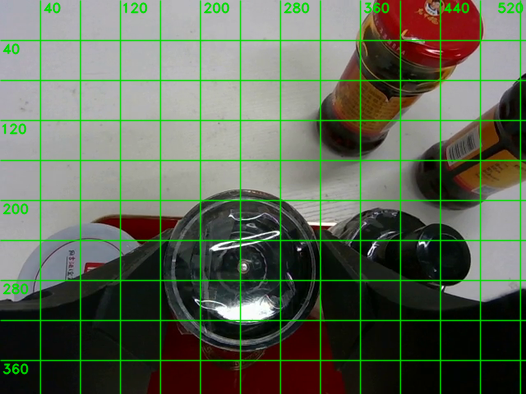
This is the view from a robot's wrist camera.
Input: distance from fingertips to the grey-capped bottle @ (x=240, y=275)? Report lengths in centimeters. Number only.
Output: 3.0
